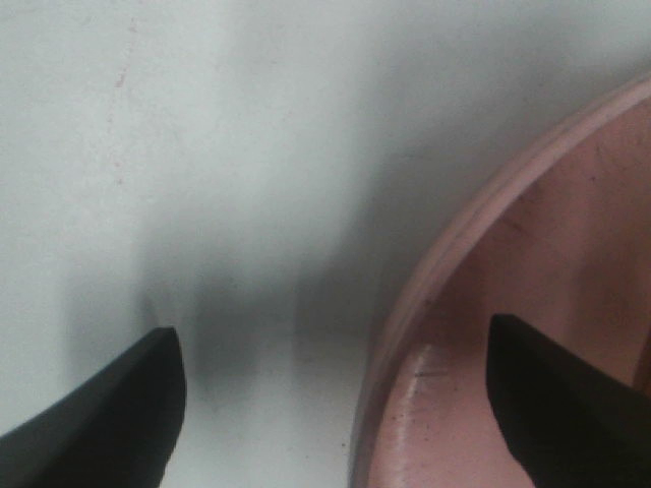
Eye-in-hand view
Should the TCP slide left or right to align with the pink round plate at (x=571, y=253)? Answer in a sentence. From the hand's current position, the pink round plate at (x=571, y=253) is to the right.
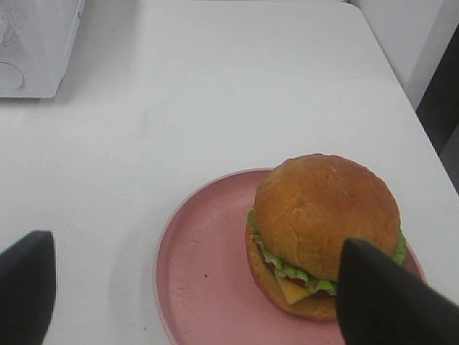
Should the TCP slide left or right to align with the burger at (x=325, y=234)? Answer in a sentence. From the hand's current position, the burger at (x=325, y=234) is to the right.
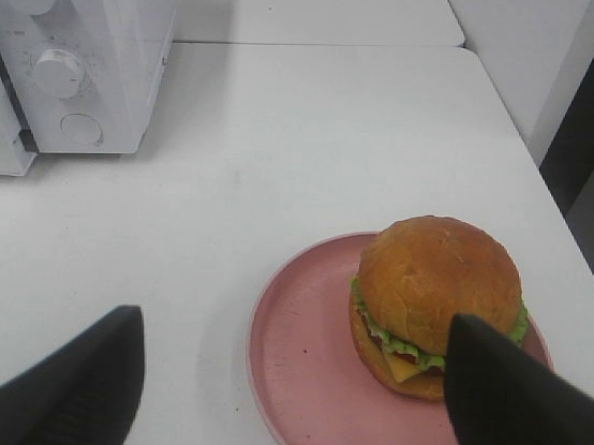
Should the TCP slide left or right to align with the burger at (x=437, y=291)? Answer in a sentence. From the hand's current position, the burger at (x=437, y=291) is to the right.
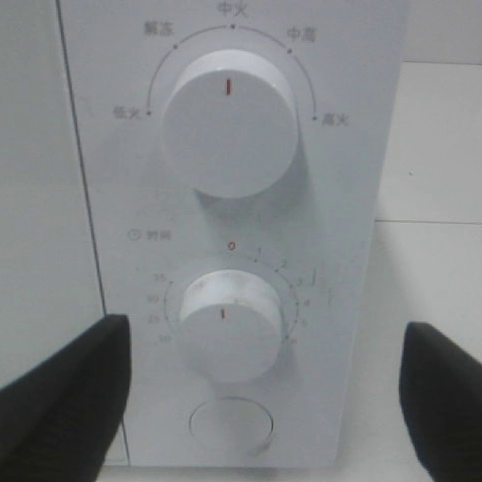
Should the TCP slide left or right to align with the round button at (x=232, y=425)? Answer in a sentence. From the hand's current position, the round button at (x=232, y=425) is to the left.
